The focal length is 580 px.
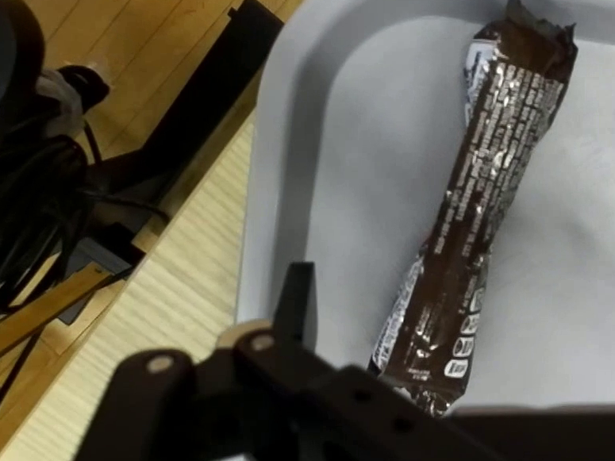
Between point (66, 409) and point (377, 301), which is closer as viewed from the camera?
point (377, 301)

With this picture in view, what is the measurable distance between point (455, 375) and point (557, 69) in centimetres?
10.3

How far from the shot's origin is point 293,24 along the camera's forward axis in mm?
180

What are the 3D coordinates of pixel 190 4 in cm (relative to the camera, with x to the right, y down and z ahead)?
(-17.9, -35.1, 91.2)

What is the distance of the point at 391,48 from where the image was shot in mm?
191

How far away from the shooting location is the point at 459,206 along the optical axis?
169mm

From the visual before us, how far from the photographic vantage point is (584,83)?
0.602ft

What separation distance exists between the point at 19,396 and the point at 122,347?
102.5cm

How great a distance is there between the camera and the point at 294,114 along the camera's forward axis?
0.19 m

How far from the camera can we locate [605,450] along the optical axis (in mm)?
83

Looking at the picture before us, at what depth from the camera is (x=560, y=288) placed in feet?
0.67

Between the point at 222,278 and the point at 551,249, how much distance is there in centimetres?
12.3

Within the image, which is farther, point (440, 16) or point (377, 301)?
point (377, 301)

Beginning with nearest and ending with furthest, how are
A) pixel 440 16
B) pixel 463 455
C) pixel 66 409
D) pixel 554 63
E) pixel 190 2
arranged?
pixel 463 455, pixel 554 63, pixel 440 16, pixel 66 409, pixel 190 2

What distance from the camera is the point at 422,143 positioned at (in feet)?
0.65

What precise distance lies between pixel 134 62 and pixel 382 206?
2.774 feet

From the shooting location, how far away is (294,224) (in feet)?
0.68

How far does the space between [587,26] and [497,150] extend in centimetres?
5.5

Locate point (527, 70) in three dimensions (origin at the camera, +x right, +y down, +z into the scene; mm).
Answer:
(62, -45, 156)

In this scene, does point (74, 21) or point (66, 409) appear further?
point (74, 21)

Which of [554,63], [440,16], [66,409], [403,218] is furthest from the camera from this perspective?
[66,409]

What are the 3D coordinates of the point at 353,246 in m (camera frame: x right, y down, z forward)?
(0.017, 0.006, 0.212)

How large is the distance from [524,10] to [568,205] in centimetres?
7.2
